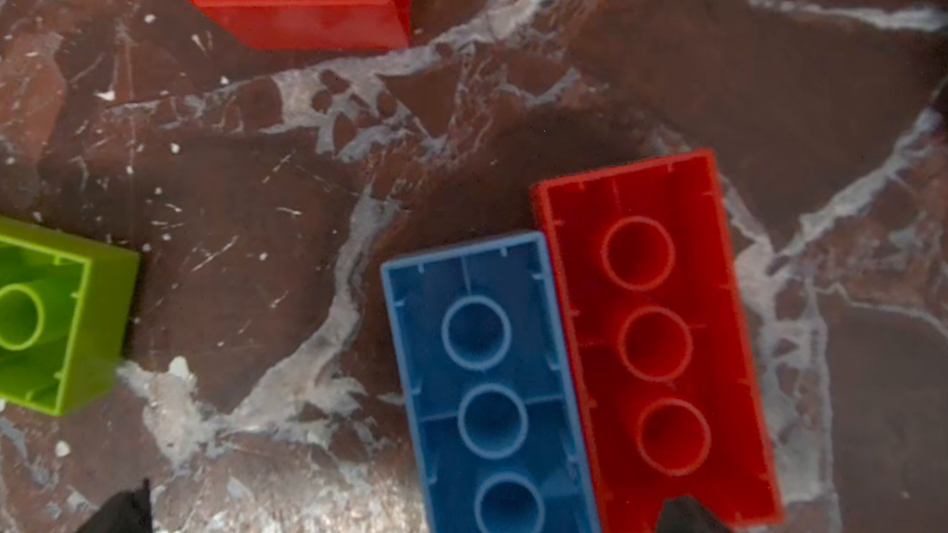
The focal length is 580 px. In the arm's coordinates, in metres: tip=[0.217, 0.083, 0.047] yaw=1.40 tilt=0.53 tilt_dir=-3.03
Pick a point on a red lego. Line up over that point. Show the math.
Red lego: pixel (653, 340)
Going straight down, the gripper lands at: (402, 476)
Gap right in the picture ≈ 0.048 m
Gap up in the picture ≈ 0.024 m
Picture right, in the arm's axes = (cos(yaw), sin(yaw)) = (cos(1.40), sin(1.40)) = (0.170, 0.985)
Picture up, in the arm's axes = (-sin(yaw), cos(yaw)) = (-0.985, 0.170)
Move = gap right × picture right + gap up × picture up = 0.048 × (0.170, 0.985) + 0.024 × (-0.985, 0.170) = (-0.015, 0.051) m
New position = tip + move = (0.217, 0.083) + (-0.015, 0.051) = (0.202, 0.134) m
Distance to move = √((-0.015)² + 0.051²) = 0.053 m
Lined up to begin with (within 0.02 m)? 0.053 ≥ 0.02, so no
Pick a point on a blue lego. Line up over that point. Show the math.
Blue lego: pixel (494, 421)
Going straight down, the gripper lands at: (402, 476)
Gap right in the picture ≈ 0.018 m
Gap up in the picture ≈ 0.009 m
Picture right, in the arm's axes = (cos(yaw), sin(yaw)) = (cos(1.40), sin(1.40)) = (0.170, 0.985)
Picture up, in the arm's axes = (-sin(yaw), cos(yaw)) = (-0.985, 0.170)
Move = gap right × picture right + gap up × picture up = 0.018 × (0.170, 0.985) + 0.009 × (-0.985, 0.170) = (-0.006, 0.019) m
New position = tip + move = (0.217, 0.083) + (-0.006, 0.019) = (0.211, 0.102) m
Distance to move = √((-0.006)² + 0.019²) = 0.01992 m
Lined up to begin with (within 0.02 m)? 0.01992 < 0.02, so yes
